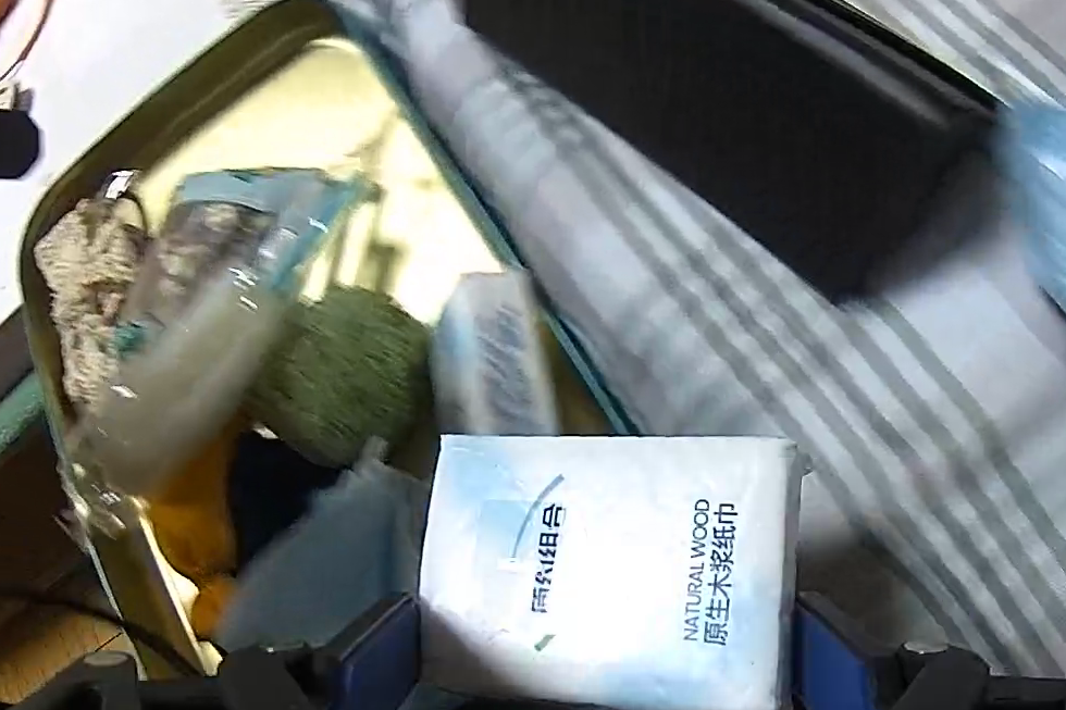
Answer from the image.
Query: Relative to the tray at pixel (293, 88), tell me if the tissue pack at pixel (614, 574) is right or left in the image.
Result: right
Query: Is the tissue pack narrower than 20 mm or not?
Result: no
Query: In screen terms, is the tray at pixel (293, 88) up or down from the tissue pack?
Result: up
